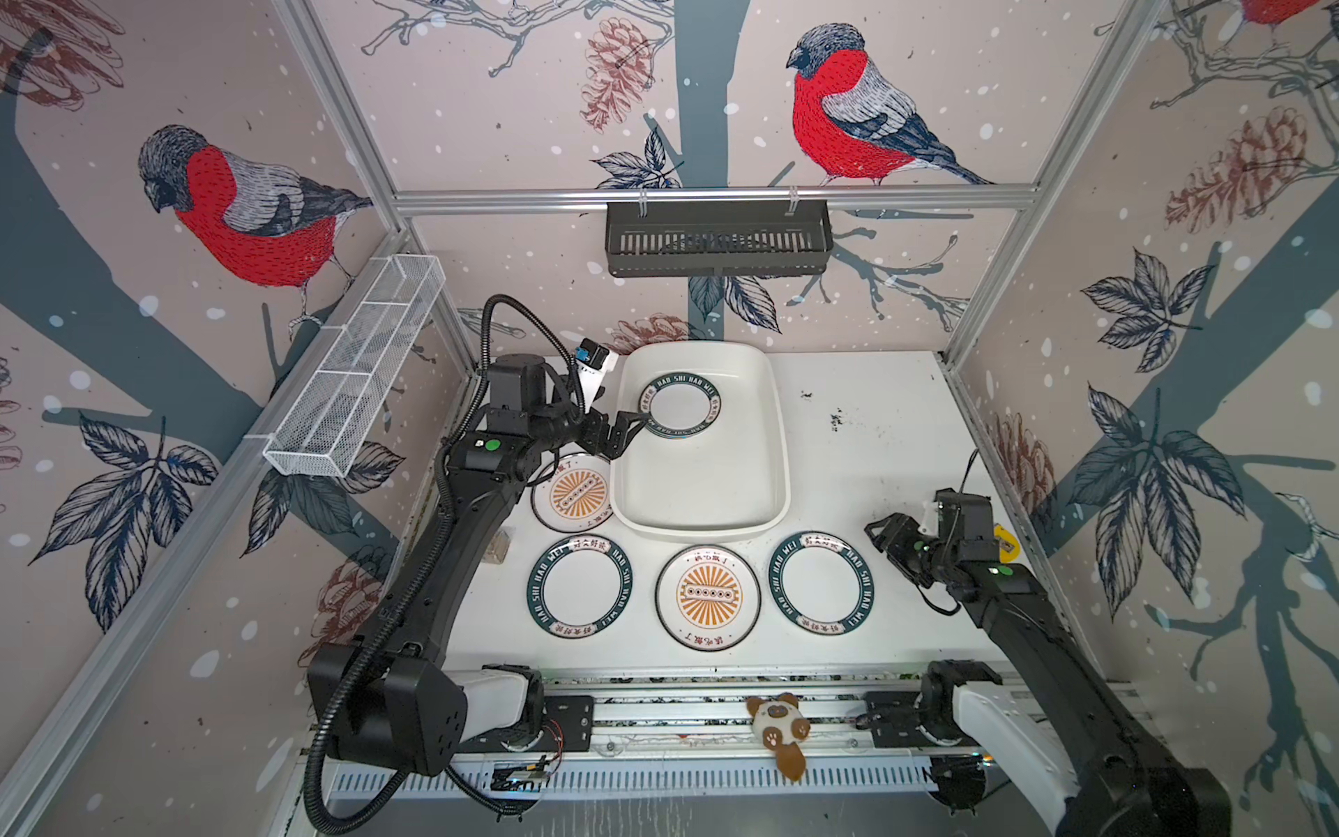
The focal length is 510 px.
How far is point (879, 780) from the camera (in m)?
0.707
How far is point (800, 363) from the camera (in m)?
1.222
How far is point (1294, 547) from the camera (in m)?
0.553
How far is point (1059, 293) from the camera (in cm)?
87.7
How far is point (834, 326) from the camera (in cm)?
120.9
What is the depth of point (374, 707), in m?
0.424
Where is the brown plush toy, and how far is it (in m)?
(779, 722), 0.720 m
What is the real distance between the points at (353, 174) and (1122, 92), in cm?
125.9
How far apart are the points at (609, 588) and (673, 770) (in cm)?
28.3
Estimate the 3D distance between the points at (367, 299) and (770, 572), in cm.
82.1
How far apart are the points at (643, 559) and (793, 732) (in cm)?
35.0
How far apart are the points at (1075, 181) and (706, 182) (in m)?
0.643
